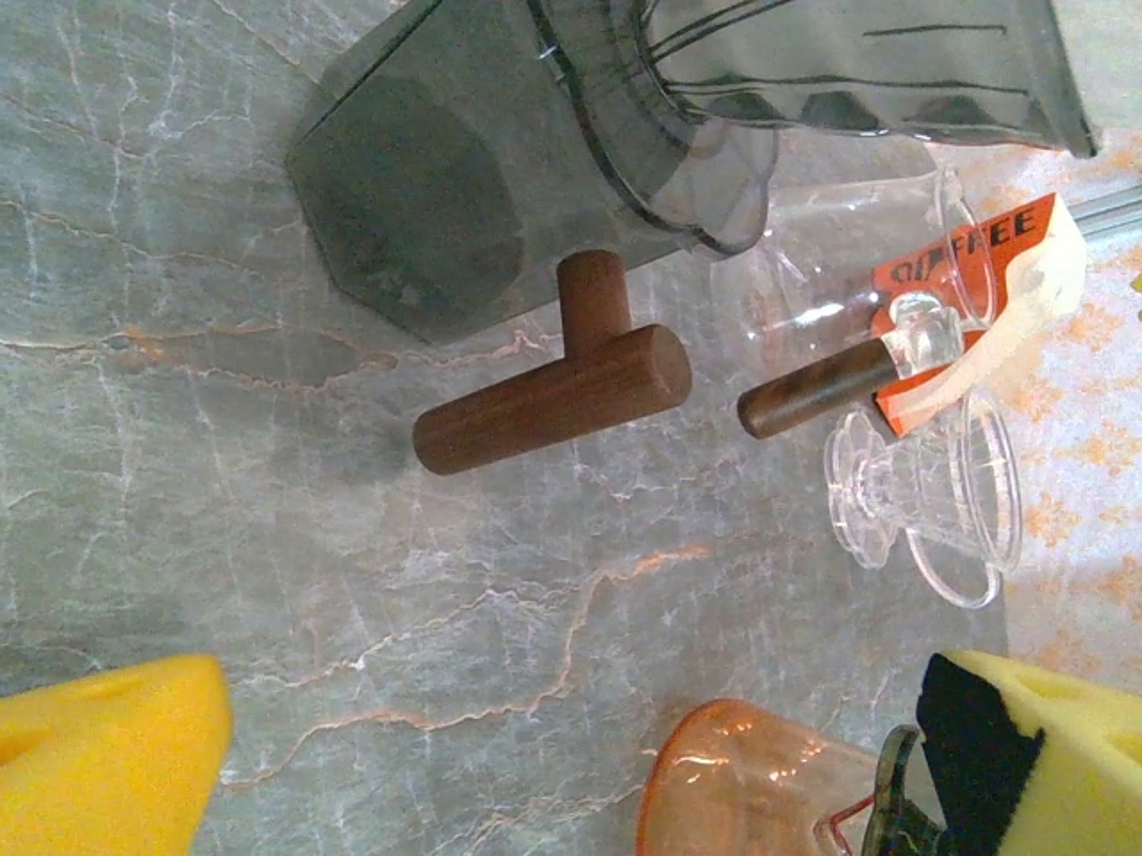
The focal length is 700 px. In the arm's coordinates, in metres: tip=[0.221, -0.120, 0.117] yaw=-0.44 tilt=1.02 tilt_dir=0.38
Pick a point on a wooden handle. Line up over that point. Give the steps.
Wooden handle: pixel (862, 370)
Where the gripper would land: (230, 647)
Offset right in the picture ≈ 0.207 m
Offset up in the picture ≈ 0.098 m
Picture right, in the arm's axes = (cos(yaw), sin(yaw)) = (cos(-0.44), sin(-0.44)) = (0.905, -0.426)
Picture up, in the arm's axes = (-sin(yaw), cos(yaw)) = (0.426, 0.905)
Move = offset right × picture right + offset up × picture up = 0.207 × (0.905, -0.426) + 0.098 × (0.426, 0.905) = (0.229, 0.001) m
New position = tip + move = (0.221, -0.120) + (0.229, 0.001) = (0.450, -0.119) m
Distance to move = √(0.229² + 0.001²) = 0.229 m
Lined up before moving (within 0.02 m)? 0.229 ≥ 0.02, so no
